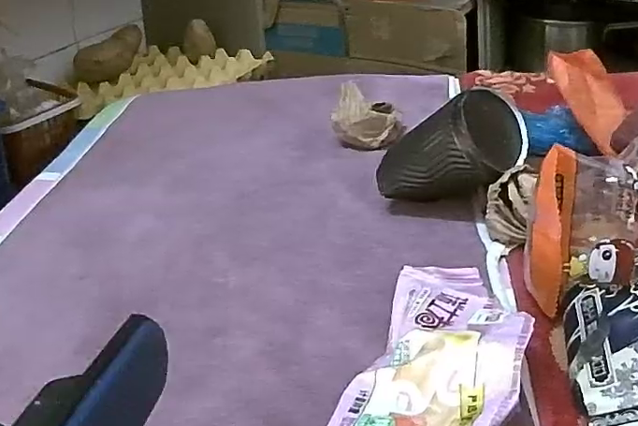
Does the dark ribbed paper cup at pixel column 471, row 142 lie within pixel columns 0 to width / 2?
no
Suppose scene points in front of the lens get negative z values. Which object's z is the minimum of the two, the pink snack wrapper at pixel column 444, row 383 or the dark ribbed paper cup at pixel column 471, row 142?
the dark ribbed paper cup
